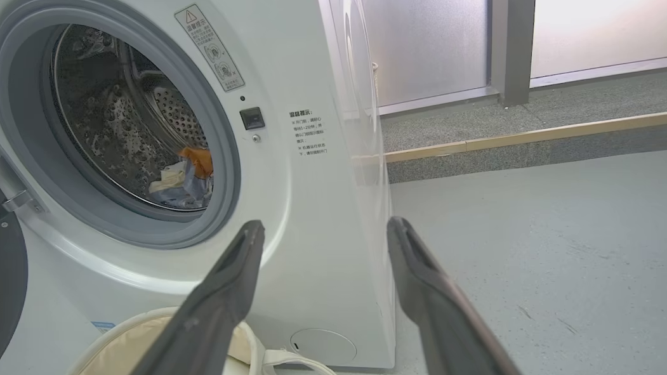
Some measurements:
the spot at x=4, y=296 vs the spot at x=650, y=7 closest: spot at x=4, y=296
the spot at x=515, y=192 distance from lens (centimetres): 89.0
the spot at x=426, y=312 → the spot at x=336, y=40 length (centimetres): 27.5
